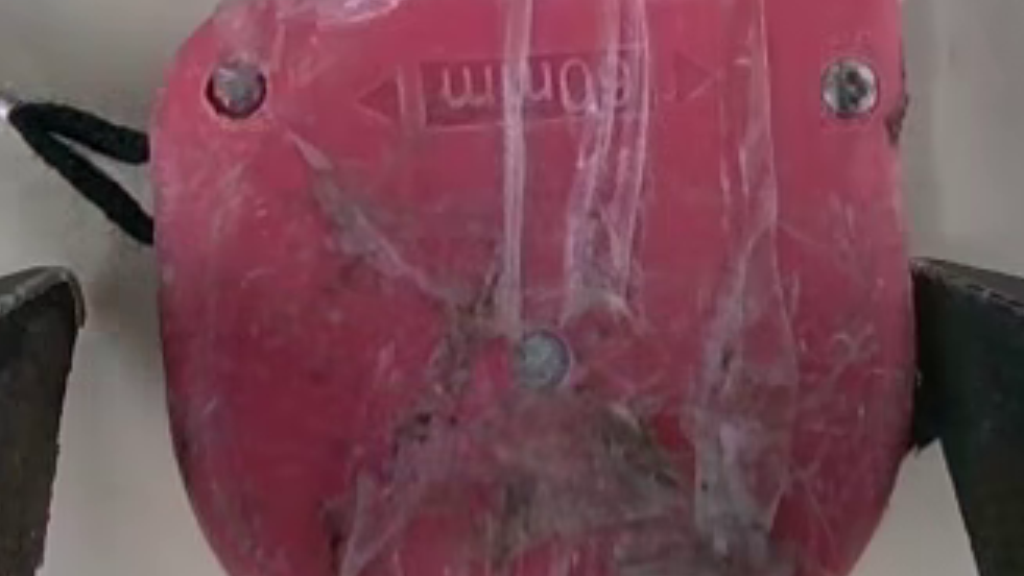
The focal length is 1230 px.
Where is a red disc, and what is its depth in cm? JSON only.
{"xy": [533, 248], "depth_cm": 8.8}
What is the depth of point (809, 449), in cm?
8.7
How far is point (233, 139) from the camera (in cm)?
8.9
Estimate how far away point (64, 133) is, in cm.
10.1
